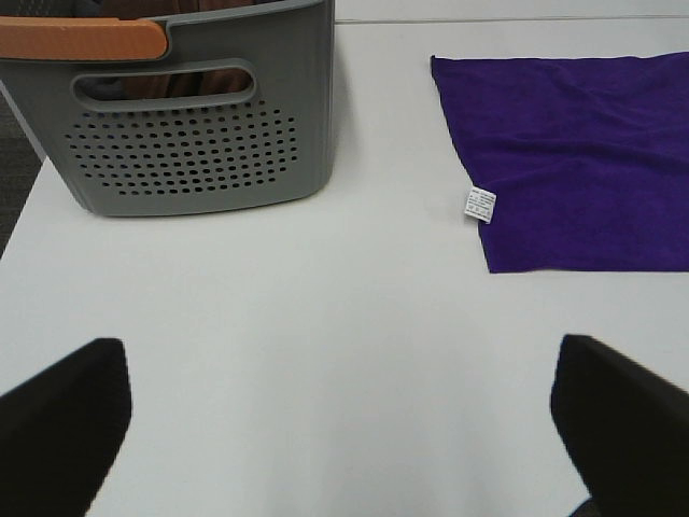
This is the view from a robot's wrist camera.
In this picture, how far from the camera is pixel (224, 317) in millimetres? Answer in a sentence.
Its depth is about 413 mm.
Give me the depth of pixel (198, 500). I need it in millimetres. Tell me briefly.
Maybe 329 mm.
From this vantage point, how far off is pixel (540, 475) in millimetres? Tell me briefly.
Depth: 339 mm.
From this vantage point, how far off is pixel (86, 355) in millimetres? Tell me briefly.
Close to 104 mm.
